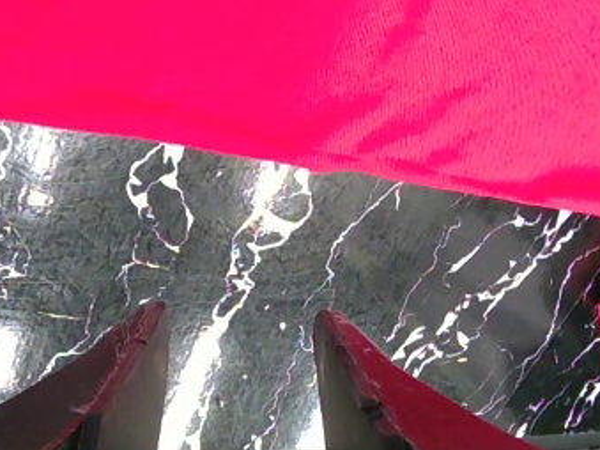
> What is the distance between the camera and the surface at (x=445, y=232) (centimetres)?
The surface at (x=445, y=232) sits about 30.9 cm away.
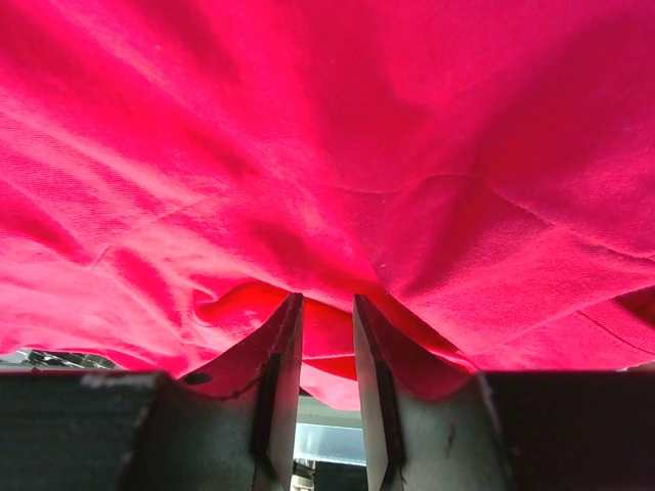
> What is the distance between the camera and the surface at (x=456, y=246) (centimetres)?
The surface at (x=456, y=246) sits about 12.0 cm away.
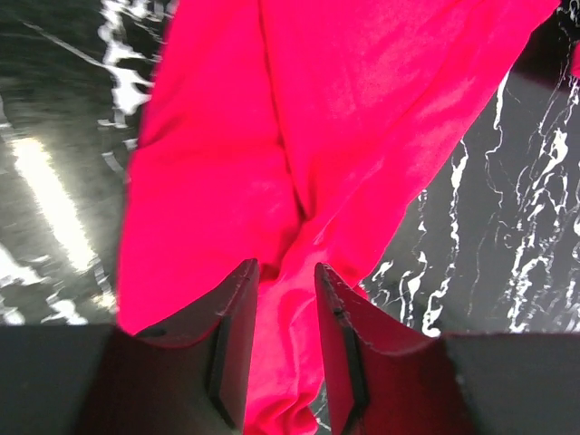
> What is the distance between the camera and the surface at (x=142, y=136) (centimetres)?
The surface at (x=142, y=136) sits about 18.6 cm away.
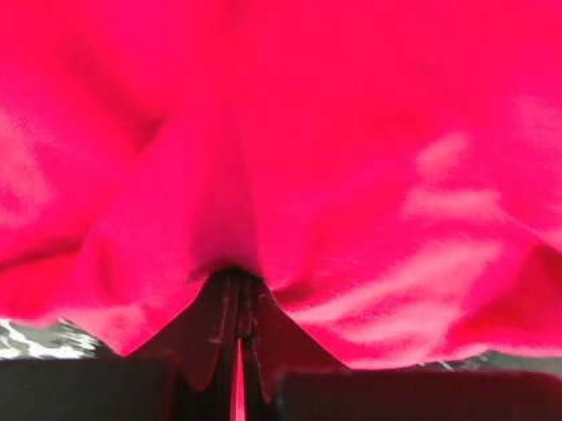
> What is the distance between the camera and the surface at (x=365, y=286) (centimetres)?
The surface at (x=365, y=286) sits about 13.7 cm away.
